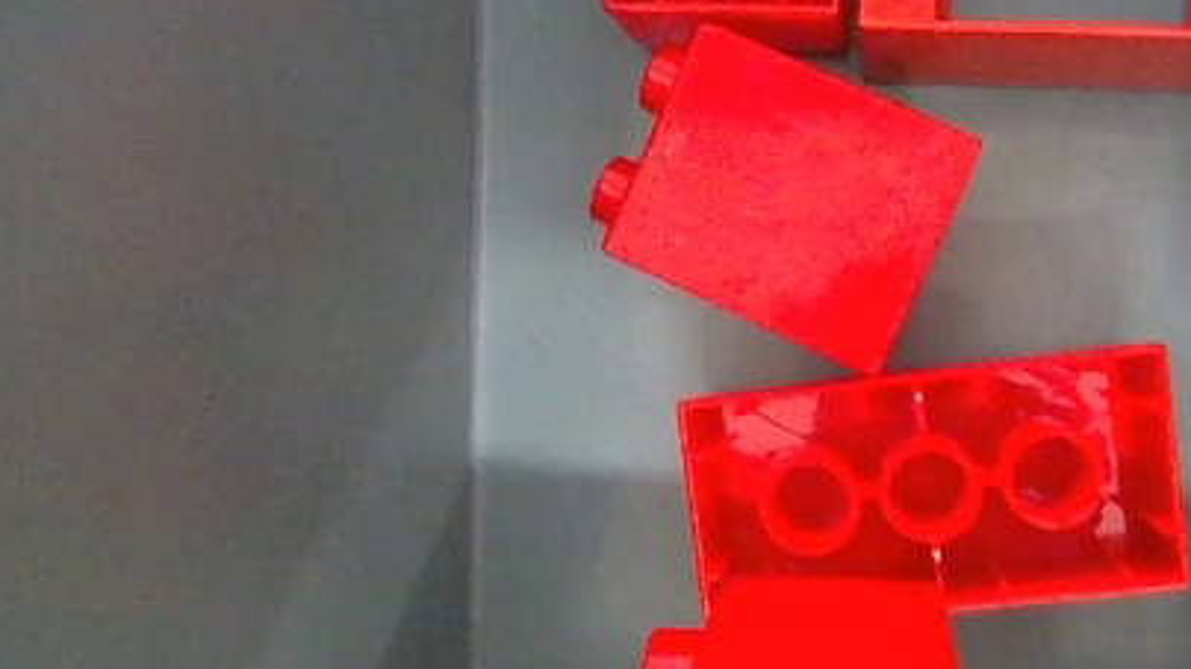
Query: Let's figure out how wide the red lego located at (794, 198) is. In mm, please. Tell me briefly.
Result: The real-world width of the red lego located at (794, 198) is close to 37 mm.
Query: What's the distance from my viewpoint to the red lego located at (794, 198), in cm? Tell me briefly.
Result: The camera is separated from the red lego located at (794, 198) by 14.1 cm.
